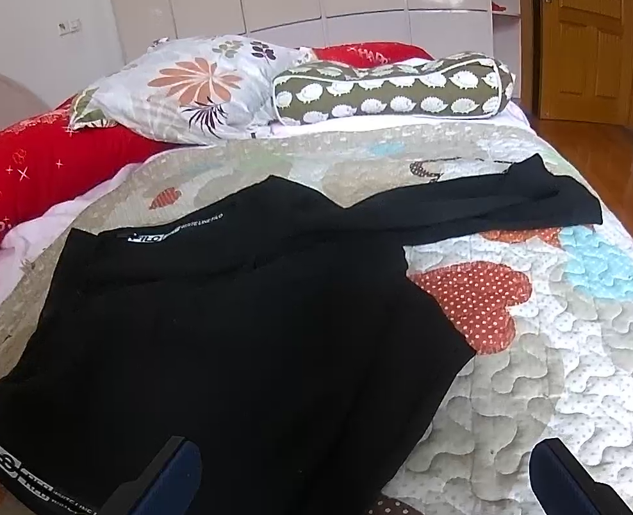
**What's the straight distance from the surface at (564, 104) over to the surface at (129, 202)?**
roughly 2.70 m

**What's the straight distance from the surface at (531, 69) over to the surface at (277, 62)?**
roughly 2.20 m

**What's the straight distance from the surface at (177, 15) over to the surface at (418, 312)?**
roughly 2.41 m

